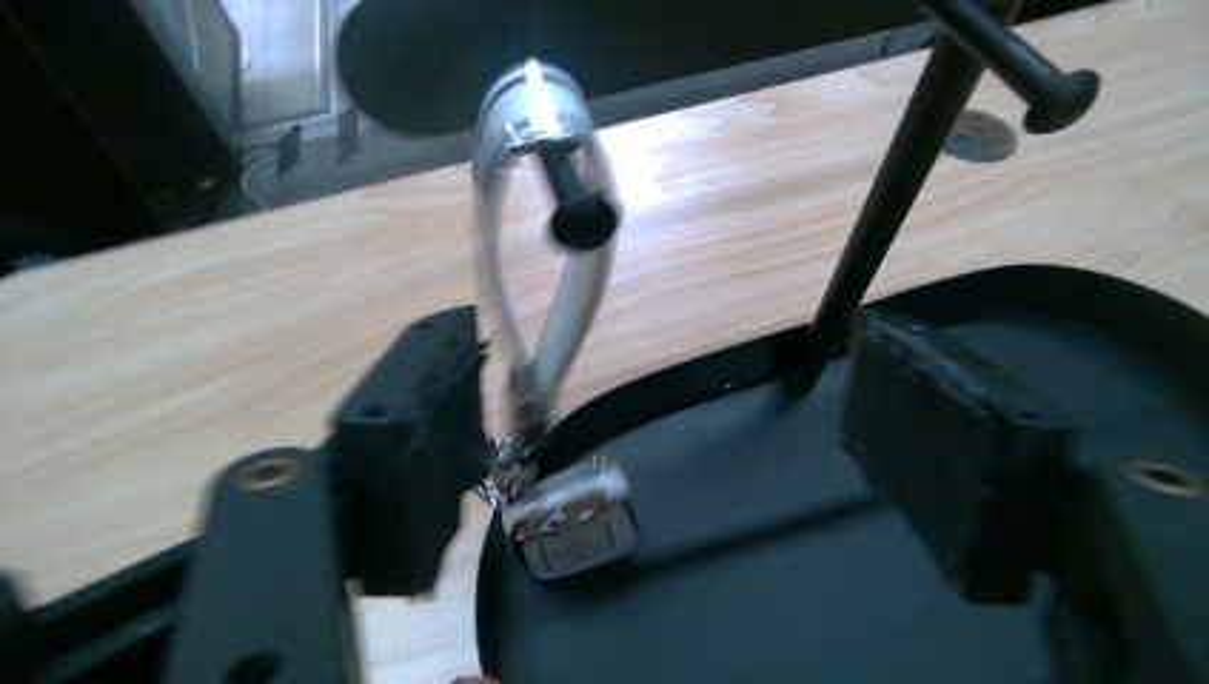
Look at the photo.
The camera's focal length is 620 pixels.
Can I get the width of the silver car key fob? 3.8 centimetres
